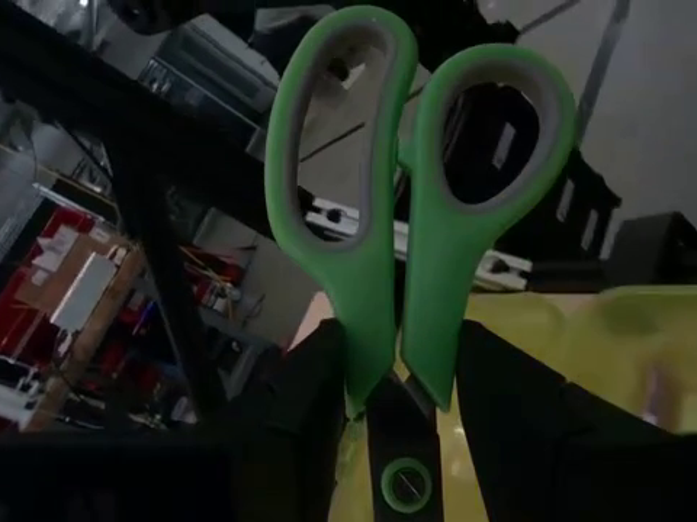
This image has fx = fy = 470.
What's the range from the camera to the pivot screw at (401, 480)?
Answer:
It's roughly 0.100 m from the lens.
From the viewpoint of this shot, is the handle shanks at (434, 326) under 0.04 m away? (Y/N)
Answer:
N
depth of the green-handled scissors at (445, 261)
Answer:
Approximately 0.097 m.
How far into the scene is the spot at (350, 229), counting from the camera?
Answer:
It's 0.317 m away.
